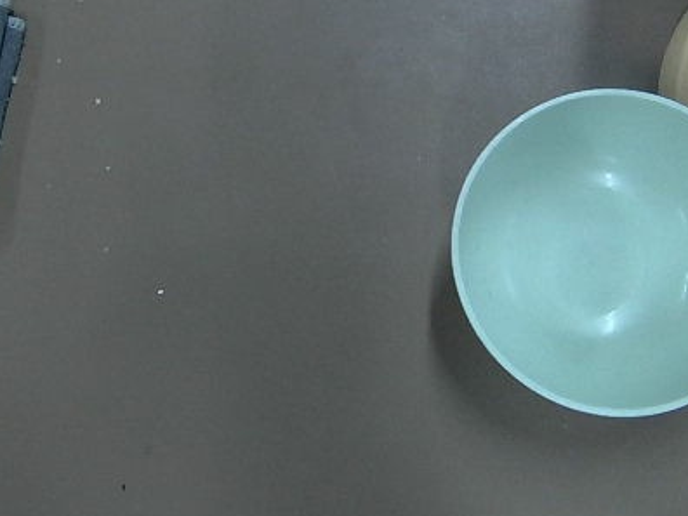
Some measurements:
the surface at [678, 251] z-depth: 36 centimetres
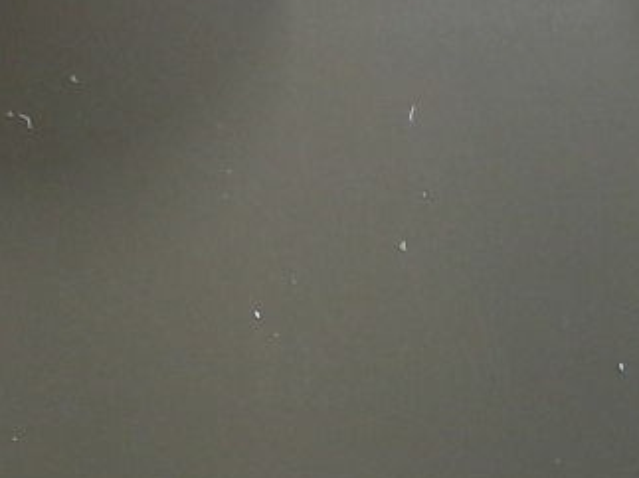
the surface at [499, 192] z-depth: 41 centimetres
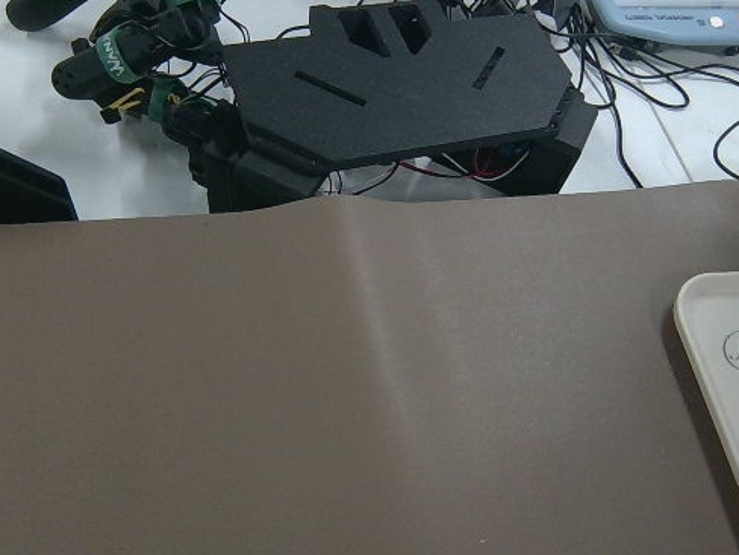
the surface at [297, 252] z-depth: 42 centimetres
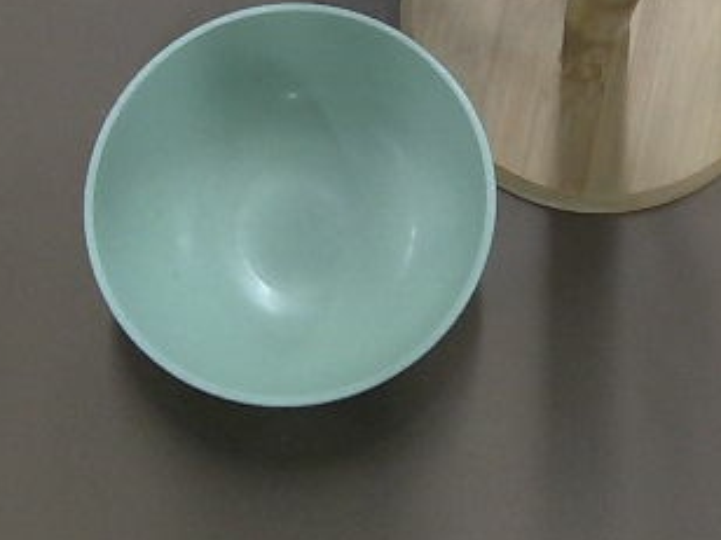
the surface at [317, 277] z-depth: 40 centimetres
